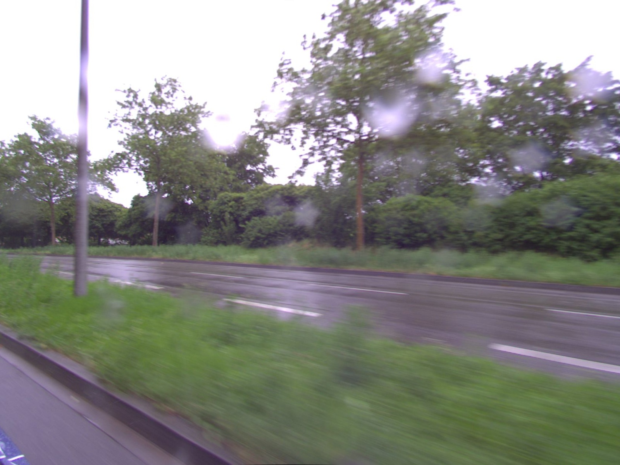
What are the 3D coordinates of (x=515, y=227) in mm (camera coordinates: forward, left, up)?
(19279, -9978, 257)

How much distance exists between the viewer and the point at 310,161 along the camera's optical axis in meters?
18.5

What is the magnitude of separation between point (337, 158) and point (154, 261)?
12.7 m

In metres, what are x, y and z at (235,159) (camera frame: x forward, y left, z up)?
(40.06, 7.78, 7.45)

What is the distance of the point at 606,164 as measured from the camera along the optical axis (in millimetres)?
22610

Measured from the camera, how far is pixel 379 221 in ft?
79.2

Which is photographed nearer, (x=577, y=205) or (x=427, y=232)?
(x=577, y=205)

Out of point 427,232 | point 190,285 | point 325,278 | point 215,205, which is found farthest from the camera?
point 215,205

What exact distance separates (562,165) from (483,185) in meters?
4.65

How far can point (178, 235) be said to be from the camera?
4067 centimetres

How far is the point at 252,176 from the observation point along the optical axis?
40456 millimetres

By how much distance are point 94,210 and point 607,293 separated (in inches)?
1881

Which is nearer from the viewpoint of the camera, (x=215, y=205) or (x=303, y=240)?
(x=303, y=240)

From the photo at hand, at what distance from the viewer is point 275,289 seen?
10497mm

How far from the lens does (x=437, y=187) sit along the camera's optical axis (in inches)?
1055

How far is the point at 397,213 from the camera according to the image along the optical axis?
2265 centimetres

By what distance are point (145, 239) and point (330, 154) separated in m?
33.2

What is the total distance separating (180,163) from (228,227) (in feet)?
34.1

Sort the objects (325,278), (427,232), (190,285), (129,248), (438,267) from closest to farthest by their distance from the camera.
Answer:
(190,285)
(438,267)
(325,278)
(427,232)
(129,248)

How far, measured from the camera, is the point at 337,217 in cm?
2503

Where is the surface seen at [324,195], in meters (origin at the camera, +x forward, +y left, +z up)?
(24.21, -0.87, 2.24)

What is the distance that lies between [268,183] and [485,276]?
31799 mm

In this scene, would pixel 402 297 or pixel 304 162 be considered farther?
pixel 304 162
